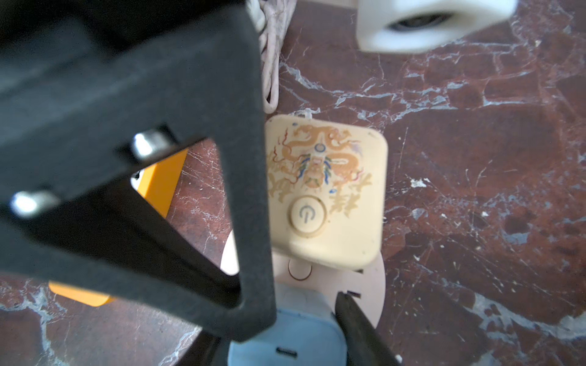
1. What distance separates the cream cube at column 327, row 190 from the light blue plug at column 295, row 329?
about 1.9 inches
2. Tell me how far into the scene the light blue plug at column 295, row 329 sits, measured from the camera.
about 2.9 inches
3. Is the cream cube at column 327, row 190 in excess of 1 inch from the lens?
yes
